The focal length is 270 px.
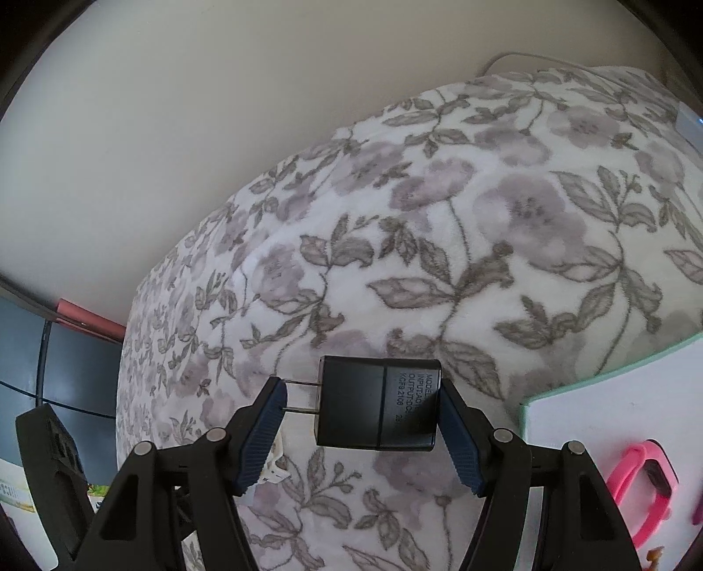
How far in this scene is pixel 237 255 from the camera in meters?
0.302

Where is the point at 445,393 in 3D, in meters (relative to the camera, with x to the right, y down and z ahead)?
(0.035, 0.033, 0.100)

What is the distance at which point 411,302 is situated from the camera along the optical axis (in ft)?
0.548

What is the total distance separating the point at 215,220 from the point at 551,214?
448mm

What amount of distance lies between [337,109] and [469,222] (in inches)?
9.92

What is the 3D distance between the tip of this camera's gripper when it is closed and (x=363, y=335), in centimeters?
3.9

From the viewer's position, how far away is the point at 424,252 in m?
0.172

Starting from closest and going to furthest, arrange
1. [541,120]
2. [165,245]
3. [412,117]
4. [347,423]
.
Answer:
[347,423]
[541,120]
[412,117]
[165,245]

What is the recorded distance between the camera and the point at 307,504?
0.519ft

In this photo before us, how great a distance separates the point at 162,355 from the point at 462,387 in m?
0.442

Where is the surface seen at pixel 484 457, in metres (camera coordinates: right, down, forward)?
(0.037, 0.043, 0.063)

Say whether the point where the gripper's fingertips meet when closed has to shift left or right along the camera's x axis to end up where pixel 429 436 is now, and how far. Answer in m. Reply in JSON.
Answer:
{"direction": "right", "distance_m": 0.030}

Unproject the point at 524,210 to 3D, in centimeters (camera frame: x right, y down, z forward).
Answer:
(10.8, -6.4, 14.1)

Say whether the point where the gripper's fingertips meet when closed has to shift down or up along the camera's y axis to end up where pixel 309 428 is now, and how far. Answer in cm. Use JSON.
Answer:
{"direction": "down", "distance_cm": 4.9}

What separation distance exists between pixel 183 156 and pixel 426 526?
0.535 meters

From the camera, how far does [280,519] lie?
16.3 centimetres

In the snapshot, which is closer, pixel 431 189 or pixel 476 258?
pixel 476 258

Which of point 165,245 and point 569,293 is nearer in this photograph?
point 569,293

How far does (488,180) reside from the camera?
0.160m

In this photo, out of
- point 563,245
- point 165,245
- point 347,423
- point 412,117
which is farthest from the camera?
point 165,245

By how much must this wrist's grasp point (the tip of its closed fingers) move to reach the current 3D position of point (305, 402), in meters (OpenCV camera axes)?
(-0.038, 0.031, 0.056)

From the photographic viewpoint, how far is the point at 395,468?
139 mm

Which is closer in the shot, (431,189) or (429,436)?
(429,436)

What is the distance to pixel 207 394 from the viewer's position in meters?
0.257

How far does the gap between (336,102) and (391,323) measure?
29.6 centimetres

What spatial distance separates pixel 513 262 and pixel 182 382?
0.348 meters

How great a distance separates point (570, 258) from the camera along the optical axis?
0.120m
